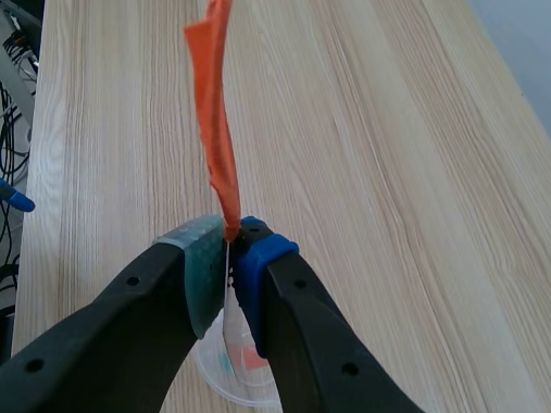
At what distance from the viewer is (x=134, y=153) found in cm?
47.0

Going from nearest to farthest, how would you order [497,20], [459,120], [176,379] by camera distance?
1. [176,379]
2. [459,120]
3. [497,20]

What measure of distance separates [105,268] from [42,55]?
1.016ft

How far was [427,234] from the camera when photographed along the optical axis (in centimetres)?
44.3

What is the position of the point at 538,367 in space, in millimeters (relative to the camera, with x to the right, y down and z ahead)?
(240, 147, 381)

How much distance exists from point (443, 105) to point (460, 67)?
0.251 ft

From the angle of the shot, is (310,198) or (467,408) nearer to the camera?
(467,408)

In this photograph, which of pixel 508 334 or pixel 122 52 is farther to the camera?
pixel 122 52

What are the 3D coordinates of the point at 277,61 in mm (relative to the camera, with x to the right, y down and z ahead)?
(3, -186, 553)

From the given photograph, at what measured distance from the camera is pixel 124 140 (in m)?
0.478

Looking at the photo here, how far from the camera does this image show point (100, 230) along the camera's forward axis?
0.423 m

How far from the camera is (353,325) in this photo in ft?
1.279

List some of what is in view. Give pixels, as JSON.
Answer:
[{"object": "orange tag", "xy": [217, 107]}, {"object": "beaker", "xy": [228, 373]}]

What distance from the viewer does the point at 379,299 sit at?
15.96 inches

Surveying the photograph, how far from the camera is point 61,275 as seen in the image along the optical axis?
0.398 meters

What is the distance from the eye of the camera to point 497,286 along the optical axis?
41.9 centimetres

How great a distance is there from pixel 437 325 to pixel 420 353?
3.3cm

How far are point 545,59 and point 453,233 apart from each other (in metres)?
0.492
